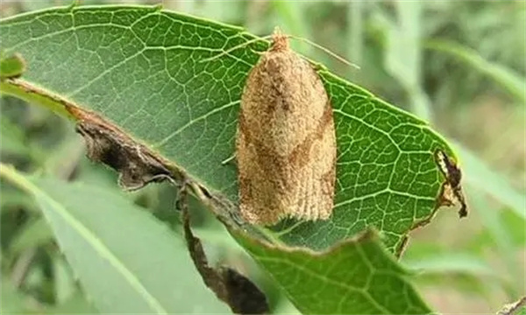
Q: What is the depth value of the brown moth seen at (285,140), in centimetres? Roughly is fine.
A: 10
